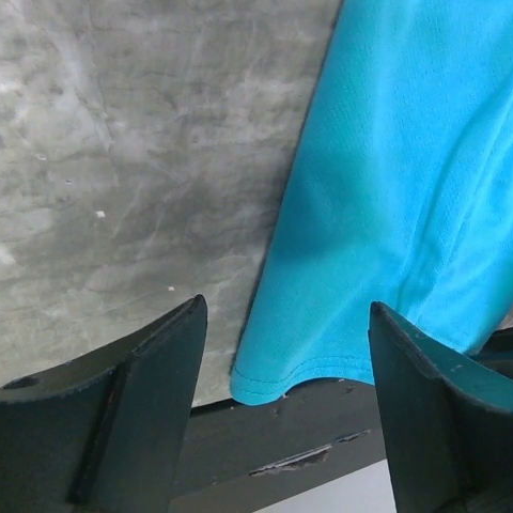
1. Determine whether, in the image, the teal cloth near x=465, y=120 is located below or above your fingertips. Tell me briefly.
The teal cloth near x=465, y=120 appears above the fingertips in the image.
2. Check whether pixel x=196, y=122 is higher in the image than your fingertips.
Yes.
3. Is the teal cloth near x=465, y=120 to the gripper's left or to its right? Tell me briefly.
Right!
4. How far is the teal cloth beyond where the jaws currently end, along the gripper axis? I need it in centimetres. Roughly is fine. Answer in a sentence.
The teal cloth is 9 centimeters ahead.
